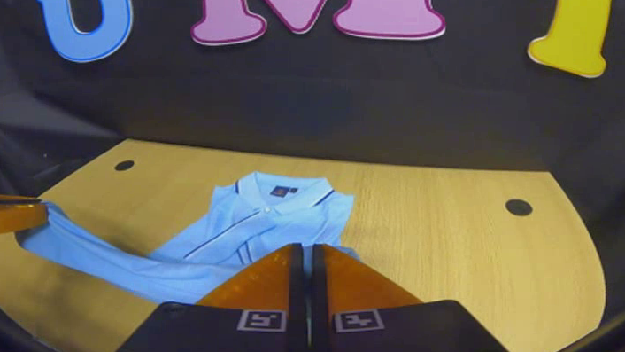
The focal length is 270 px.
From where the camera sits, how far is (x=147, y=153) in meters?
0.621

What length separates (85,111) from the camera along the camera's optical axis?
525 millimetres

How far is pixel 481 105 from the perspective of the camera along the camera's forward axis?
15.41 inches

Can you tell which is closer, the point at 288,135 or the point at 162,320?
the point at 162,320

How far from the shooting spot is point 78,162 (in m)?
0.605

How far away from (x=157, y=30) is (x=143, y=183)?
37.6 centimetres

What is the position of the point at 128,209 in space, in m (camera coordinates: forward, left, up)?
(0.448, 0.375, -0.091)

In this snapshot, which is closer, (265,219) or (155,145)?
(265,219)

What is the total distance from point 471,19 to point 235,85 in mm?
425

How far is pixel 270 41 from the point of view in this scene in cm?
36.1

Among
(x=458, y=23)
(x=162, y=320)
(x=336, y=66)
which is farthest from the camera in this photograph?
(x=336, y=66)

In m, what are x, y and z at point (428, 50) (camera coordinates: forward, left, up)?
(0.328, -0.177, 0.205)

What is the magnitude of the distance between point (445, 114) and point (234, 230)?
43.3 centimetres

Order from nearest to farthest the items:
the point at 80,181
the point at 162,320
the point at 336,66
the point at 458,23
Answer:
the point at 162,320
the point at 458,23
the point at 336,66
the point at 80,181

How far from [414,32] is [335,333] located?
395 millimetres

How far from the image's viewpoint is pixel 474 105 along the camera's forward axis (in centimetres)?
39.6

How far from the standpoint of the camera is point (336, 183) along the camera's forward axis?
551mm

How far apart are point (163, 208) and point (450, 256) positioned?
52.1 cm

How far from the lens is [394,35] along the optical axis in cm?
31.7

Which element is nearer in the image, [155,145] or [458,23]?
[458,23]

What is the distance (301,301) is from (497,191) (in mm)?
576

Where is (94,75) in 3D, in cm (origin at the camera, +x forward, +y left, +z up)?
(43.7, 54.5, 26.2)

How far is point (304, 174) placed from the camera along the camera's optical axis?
580mm
